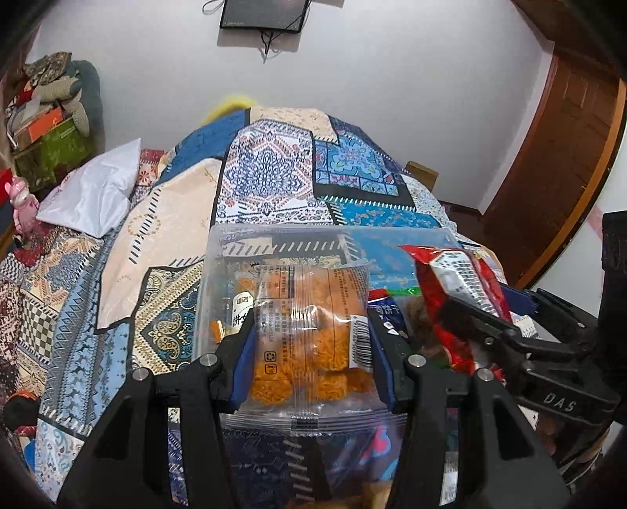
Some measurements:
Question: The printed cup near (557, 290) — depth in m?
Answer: I don't see any printed cup in this image.

Question: What distance is there between the spot at pixel (350, 172) and the spot at pixel (196, 248) in m?
Answer: 0.33 m

Question: Where along the depth axis is the patchwork bedspread near (270, 172), counting from the camera in m?
Answer: 0.42 m

